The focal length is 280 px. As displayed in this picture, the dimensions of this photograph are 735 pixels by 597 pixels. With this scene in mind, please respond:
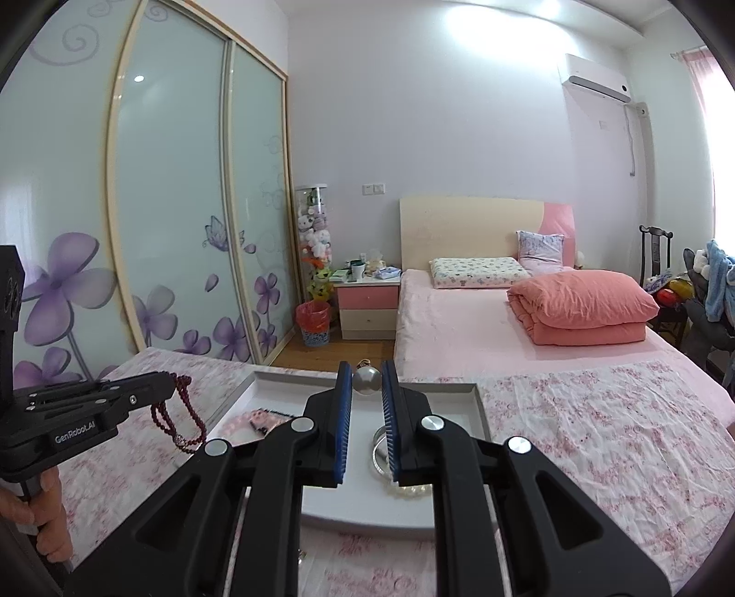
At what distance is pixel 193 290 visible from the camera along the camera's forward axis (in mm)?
1175

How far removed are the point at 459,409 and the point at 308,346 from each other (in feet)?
6.01

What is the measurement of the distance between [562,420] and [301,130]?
2477 mm

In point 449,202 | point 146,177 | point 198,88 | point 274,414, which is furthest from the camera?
point 449,202

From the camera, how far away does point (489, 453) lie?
0.218ft

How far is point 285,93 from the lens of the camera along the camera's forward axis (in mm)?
1905

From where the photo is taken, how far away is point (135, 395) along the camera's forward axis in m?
0.12

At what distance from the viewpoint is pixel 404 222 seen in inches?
82.10

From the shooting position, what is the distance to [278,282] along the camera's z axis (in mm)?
2042

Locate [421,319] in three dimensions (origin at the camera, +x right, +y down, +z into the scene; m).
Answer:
(0.266, 0.104, 1.367)

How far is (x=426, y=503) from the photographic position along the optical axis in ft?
0.70

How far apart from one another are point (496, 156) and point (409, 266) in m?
1.15

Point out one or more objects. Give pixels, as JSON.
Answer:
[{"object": "pearl ring", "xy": [366, 380]}]

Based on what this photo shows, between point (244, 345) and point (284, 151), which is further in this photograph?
point (284, 151)

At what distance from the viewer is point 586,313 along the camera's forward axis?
88.8 cm

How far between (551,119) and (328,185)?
2035 mm

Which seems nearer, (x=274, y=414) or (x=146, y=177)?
(x=274, y=414)

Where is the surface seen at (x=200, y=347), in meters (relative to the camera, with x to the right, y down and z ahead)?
(-0.821, 0.245, 1.209)
